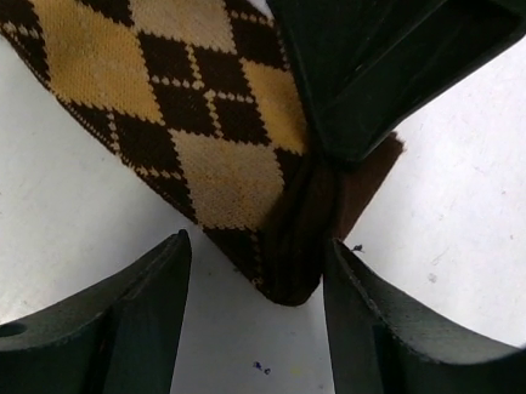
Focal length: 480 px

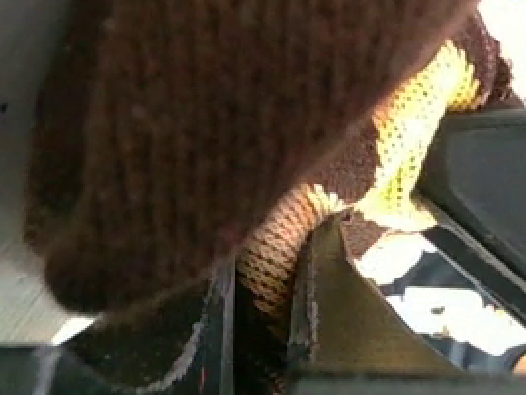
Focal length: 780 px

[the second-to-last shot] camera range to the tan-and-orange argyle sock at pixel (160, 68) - 160 millimeters
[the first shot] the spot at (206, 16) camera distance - 167 millimeters
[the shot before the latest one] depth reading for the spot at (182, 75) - 161 millimeters
